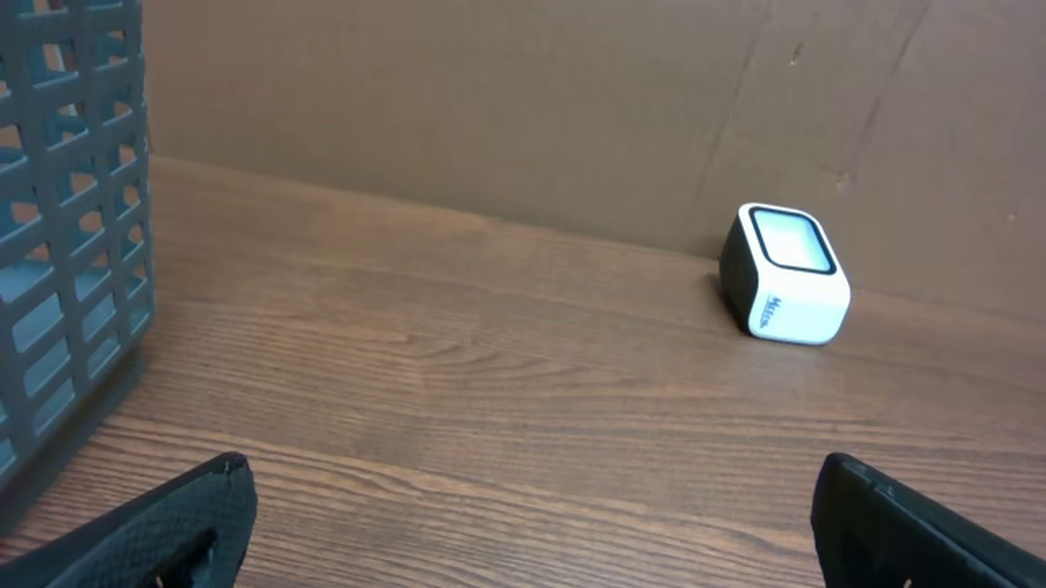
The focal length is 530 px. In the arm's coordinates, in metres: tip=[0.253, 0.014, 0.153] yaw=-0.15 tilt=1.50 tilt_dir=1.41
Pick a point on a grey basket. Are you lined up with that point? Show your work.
Grey basket: pixel (77, 296)
Spot straight below the gripper: below the picture
Gap right in the picture ≈ -0.187 m
Gap up in the picture ≈ 0.135 m
Picture right, in the arm's axes = (cos(yaw), sin(yaw)) = (cos(-0.15), sin(-0.15)) = (0.989, -0.149)
Picture up, in the arm's axes = (-sin(yaw), cos(yaw)) = (0.149, 0.989)
Move = gap right × picture right + gap up × picture up = -0.187 × (0.989, -0.149) + 0.135 × (0.149, 0.989) = (-0.165, 0.161) m
Target = tip + move = (0.253, 0.014) + (-0.165, 0.161) = (0.088, 0.175) m
Length of the move = √((-0.165)² + 0.161²) = 0.231 m
Lined up (within 0.02 m)? 0.231 ≥ 0.02, so no
